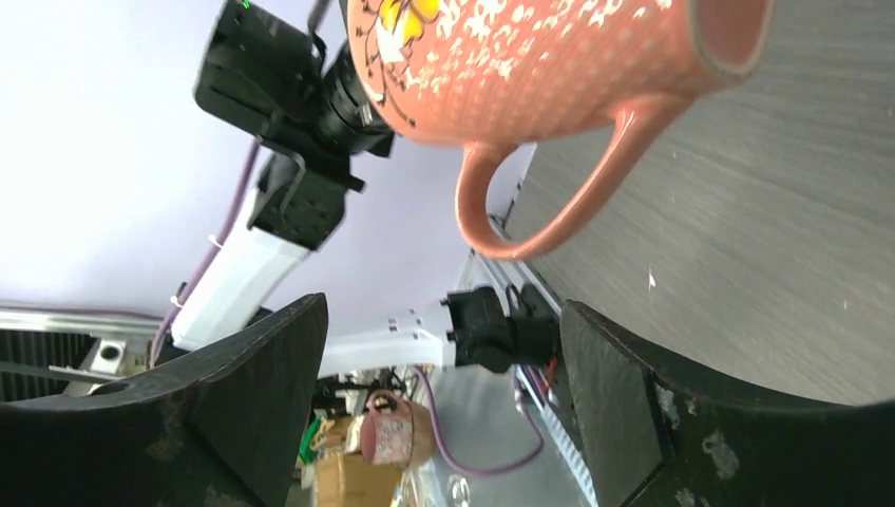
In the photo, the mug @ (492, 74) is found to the right of the gripper.
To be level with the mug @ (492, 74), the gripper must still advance 0.03 meters.
